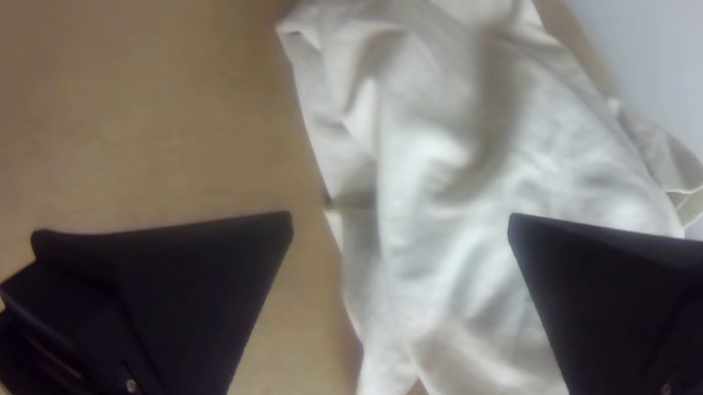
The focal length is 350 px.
[INFO] depth offset the spot at 680,136 relative to the spot at 212,79 (mm): 111
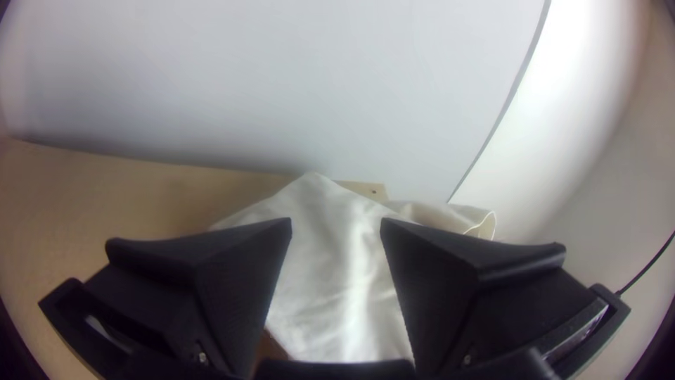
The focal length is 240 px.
[INFO] depth offset the spot at 543,140 relative to the spot at 449,52 (mm): 168
